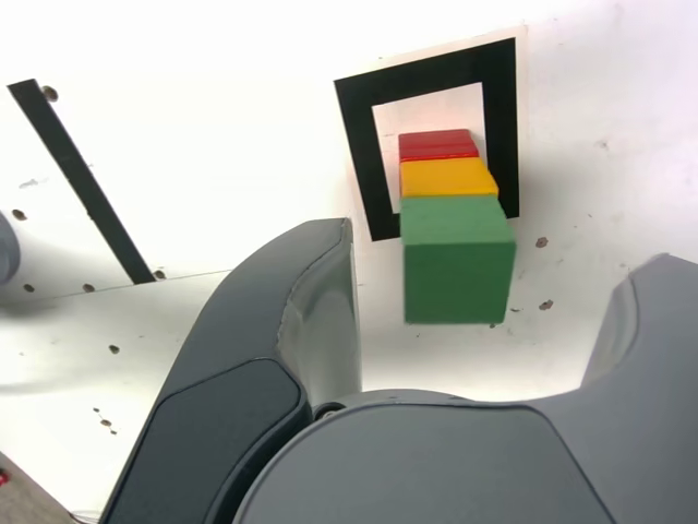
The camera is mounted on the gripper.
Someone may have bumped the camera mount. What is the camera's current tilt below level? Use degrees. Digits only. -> 56
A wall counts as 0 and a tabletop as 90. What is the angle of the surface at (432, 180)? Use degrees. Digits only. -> 1
